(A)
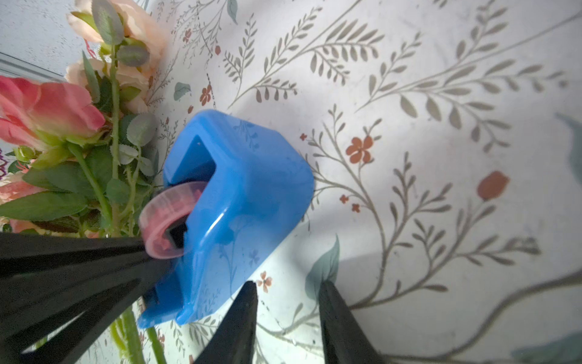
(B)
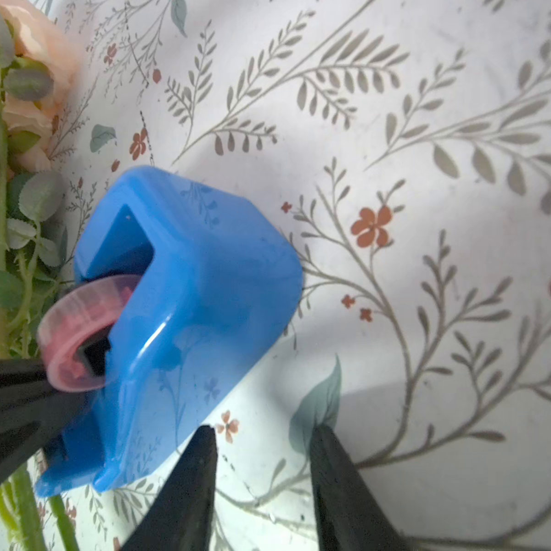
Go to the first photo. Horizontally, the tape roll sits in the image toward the left.
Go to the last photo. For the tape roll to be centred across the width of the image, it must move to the right.
